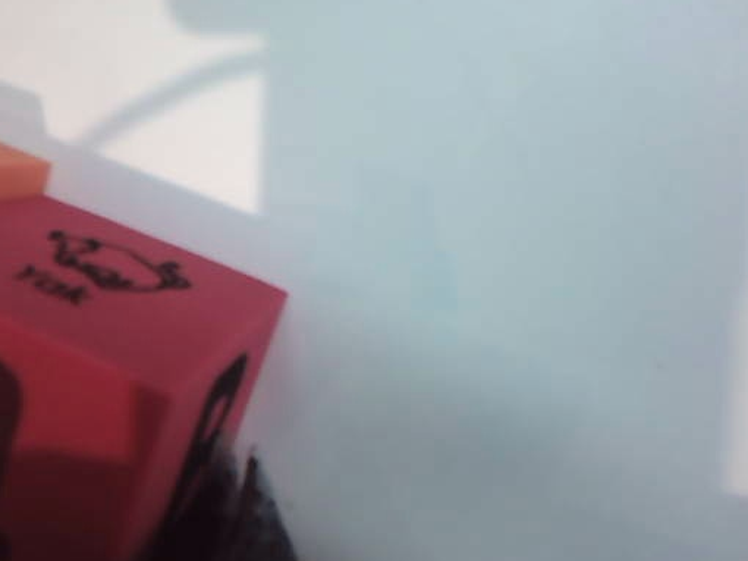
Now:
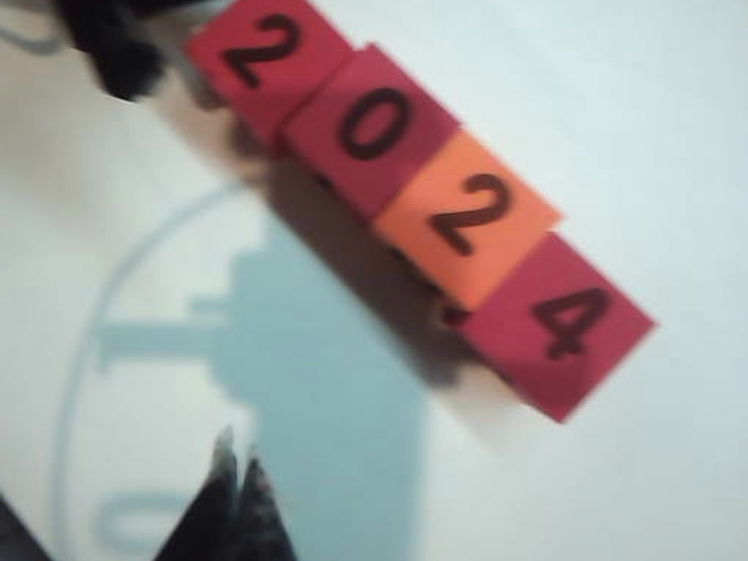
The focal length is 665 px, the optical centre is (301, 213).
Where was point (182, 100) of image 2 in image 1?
out of view
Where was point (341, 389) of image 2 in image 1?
out of view
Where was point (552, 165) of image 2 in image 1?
[141, 49]
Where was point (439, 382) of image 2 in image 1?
out of view
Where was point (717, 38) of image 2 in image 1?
out of view
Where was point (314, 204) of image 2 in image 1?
out of view
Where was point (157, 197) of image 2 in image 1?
out of view
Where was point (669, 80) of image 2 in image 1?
out of view
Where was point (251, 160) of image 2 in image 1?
out of view
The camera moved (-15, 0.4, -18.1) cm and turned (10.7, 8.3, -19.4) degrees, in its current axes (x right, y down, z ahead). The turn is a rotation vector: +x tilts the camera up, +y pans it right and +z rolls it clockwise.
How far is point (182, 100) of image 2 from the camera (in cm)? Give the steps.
Match in image 1: out of view, so can't triangulate
Estimated depth ≈ 31.6 cm
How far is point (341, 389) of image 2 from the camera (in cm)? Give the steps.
Match in image 1: out of view, so can't triangulate
Estimated depth ≈ 29.4 cm
